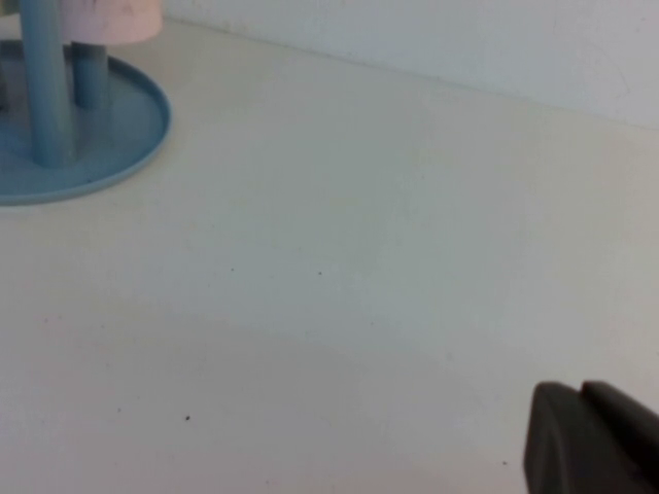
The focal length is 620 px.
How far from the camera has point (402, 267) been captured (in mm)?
363

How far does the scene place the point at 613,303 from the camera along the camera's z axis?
1.228 ft

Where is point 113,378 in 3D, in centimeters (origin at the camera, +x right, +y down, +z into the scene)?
(-9.4, 5.2, 27.5)

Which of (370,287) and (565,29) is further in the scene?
(565,29)

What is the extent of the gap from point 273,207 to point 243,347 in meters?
0.109

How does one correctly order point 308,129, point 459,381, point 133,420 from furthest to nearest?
point 308,129 > point 459,381 > point 133,420

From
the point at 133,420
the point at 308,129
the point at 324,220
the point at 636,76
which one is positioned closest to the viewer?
the point at 133,420

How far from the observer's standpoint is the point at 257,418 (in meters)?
0.275

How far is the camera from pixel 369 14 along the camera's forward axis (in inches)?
20.21

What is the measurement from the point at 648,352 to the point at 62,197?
338 mm

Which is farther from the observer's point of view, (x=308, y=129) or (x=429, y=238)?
(x=308, y=129)

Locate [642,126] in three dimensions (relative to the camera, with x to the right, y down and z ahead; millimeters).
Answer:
(271, -116, 544)

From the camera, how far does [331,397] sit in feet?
0.948

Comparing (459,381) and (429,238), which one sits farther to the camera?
(429,238)

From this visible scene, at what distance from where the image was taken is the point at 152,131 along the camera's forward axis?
412 mm

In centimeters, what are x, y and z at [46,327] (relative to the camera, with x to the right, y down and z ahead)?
(-12.8, 3.1, 28.8)

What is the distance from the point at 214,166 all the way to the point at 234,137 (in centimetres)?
3.7

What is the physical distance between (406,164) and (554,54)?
179mm

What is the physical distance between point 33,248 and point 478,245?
0.831ft

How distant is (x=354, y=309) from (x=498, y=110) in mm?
275

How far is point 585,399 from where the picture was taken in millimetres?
105

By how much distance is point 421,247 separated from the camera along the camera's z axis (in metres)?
0.379

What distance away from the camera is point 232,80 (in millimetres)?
480
